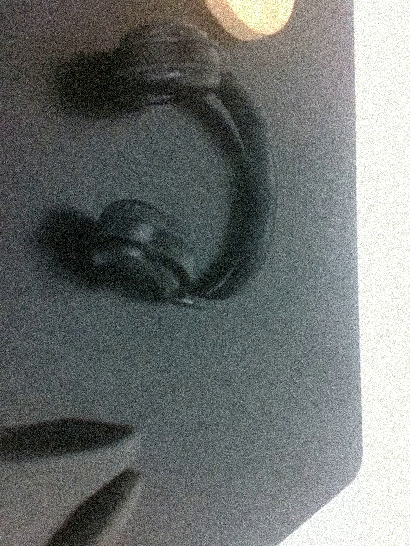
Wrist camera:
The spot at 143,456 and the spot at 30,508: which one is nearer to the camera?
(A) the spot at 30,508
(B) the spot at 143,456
(A)
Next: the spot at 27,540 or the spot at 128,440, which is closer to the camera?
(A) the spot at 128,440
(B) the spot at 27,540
(B)
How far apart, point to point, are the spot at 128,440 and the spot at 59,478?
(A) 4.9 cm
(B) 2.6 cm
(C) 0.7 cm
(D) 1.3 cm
(B)
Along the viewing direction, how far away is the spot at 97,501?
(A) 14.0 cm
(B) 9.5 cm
(B)
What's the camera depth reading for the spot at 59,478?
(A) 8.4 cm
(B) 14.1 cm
(A)
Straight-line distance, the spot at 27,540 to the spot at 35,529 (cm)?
0.2 cm.
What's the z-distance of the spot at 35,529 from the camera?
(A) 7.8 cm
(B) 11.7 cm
(A)
